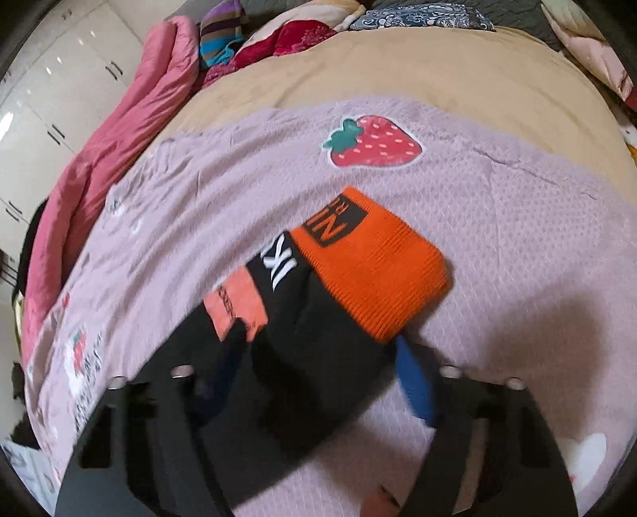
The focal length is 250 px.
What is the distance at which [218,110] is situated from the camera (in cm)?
41.6

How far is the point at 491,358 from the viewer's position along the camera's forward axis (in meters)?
0.076

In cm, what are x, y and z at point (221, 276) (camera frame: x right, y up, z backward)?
(-6.4, -1.0, -15.7)

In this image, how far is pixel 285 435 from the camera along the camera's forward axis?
0.094 meters

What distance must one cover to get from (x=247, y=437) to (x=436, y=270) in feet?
0.404

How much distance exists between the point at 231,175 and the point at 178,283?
10.1 centimetres

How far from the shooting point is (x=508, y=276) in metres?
0.087

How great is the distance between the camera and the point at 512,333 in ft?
0.249

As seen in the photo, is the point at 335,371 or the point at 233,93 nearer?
the point at 335,371

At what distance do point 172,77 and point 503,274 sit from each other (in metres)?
1.122

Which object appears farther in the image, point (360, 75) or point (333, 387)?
point (360, 75)

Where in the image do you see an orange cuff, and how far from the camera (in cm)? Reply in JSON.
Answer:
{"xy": [374, 263], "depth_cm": 10.5}

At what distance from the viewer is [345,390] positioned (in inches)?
3.71

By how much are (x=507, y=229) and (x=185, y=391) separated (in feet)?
0.506

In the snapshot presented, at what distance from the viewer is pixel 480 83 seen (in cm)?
15.9

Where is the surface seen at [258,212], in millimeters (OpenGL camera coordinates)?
(-40, 35, -165)

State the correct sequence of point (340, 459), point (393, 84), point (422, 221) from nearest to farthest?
1. point (340, 459)
2. point (422, 221)
3. point (393, 84)

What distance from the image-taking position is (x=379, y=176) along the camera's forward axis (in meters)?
0.141
